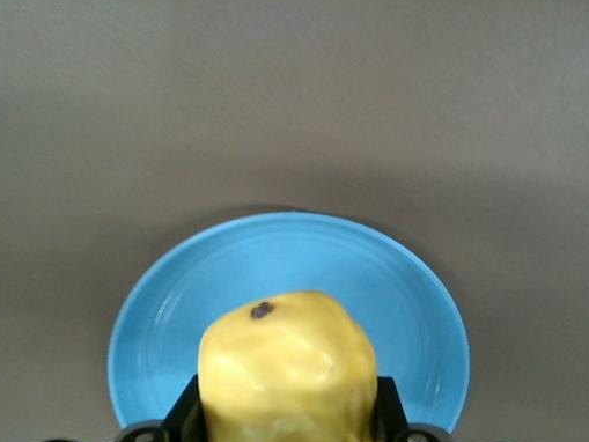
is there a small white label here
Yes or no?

no

At which pixel can you see a plate, and how far away, in inches?

(416, 303), 9.4 in

